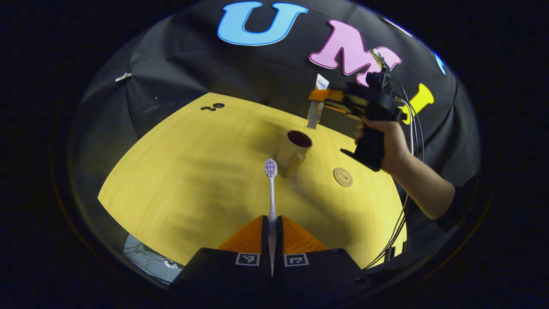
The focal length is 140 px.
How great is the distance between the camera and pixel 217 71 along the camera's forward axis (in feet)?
1.510

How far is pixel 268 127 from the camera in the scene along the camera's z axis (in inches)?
20.56

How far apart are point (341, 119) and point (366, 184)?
0.363 meters

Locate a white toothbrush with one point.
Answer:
(271,189)

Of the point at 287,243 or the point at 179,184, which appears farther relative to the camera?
the point at 179,184

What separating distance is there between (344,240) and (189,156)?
49.0 centimetres

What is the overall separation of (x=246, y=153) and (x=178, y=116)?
13.37 inches

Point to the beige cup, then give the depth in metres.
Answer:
[294, 150], 0.339 metres

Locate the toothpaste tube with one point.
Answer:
(313, 117)

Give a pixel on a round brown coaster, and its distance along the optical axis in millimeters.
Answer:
[343, 177], 464 millimeters

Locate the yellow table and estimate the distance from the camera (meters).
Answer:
(180,172), 0.280 meters

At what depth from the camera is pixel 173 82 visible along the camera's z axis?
43.9cm

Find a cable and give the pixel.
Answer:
(401, 223)

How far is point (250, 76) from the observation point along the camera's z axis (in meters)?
0.483

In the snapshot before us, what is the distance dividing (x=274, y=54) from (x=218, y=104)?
13.66 inches

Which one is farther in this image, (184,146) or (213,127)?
(213,127)

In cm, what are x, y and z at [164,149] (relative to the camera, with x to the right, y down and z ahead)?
(-31.5, -3.2, 30.5)

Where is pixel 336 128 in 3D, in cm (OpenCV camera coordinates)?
(32.5, -17.8, 64.3)

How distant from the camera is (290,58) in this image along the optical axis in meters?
0.384

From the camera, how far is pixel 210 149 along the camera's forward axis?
361mm

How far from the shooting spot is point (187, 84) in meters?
0.491

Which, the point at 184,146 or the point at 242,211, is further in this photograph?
the point at 184,146

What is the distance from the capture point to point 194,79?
1.582ft
